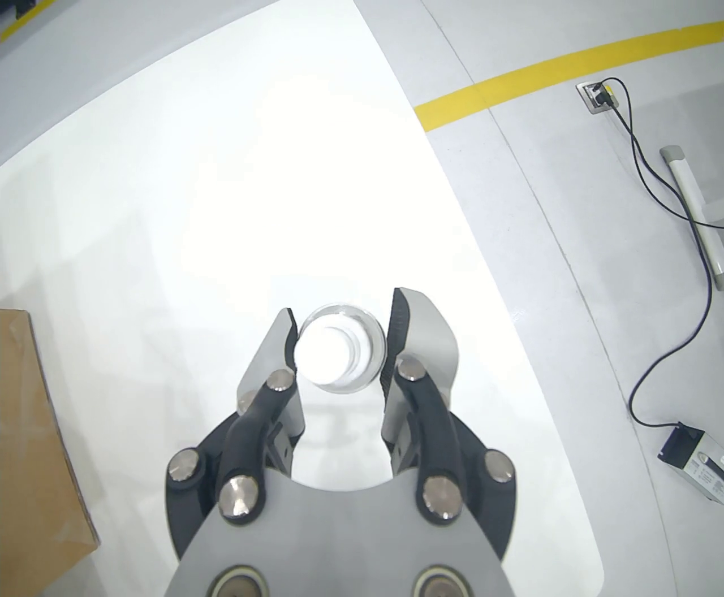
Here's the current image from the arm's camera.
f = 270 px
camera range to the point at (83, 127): 250 millimetres
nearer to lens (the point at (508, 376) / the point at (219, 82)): the point at (508, 376)
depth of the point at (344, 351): 93 millimetres
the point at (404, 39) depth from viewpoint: 938 millimetres
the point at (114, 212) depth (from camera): 239 millimetres
